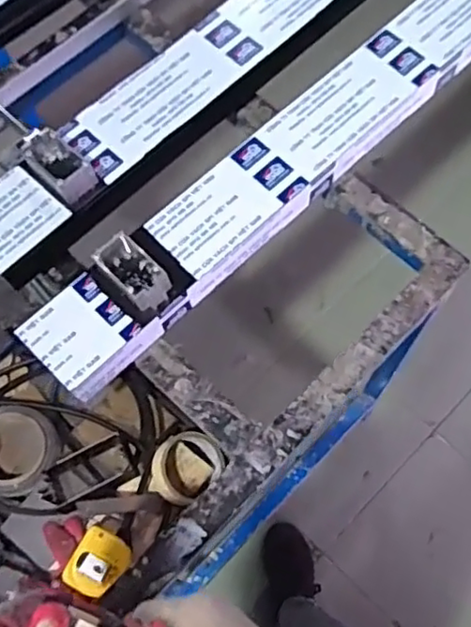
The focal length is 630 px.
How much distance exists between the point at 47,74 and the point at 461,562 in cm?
129.0

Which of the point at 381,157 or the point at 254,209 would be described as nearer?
the point at 254,209

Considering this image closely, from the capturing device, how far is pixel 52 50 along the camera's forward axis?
937mm

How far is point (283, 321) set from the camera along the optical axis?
5.301 feet

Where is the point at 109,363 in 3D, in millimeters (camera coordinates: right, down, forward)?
(-139, 57, 713)

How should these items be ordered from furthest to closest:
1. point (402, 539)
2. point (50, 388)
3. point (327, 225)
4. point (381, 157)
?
point (381, 157), point (327, 225), point (402, 539), point (50, 388)

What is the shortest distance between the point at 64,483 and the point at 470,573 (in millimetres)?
1048

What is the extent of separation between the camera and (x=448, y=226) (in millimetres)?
1809

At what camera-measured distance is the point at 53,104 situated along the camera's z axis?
3.124 ft

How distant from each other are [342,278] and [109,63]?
84.6 centimetres

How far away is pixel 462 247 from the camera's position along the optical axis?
70.16 inches

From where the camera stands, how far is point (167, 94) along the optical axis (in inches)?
32.92

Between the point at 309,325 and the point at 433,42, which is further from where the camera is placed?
the point at 309,325

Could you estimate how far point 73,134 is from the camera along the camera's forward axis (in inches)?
32.14

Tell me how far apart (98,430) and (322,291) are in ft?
3.05

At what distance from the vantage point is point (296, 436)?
2.319 ft

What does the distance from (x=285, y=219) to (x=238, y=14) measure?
304mm

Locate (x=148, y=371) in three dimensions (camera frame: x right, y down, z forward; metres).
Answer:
(-0.101, 0.070, 0.752)

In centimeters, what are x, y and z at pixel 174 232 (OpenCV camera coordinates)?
(-6.9, -9.3, 75.7)

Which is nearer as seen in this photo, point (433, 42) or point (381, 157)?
point (433, 42)

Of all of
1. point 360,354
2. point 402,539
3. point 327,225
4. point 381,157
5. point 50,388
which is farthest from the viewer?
point 381,157

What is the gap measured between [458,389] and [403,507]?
0.33m

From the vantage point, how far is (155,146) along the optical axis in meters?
0.81
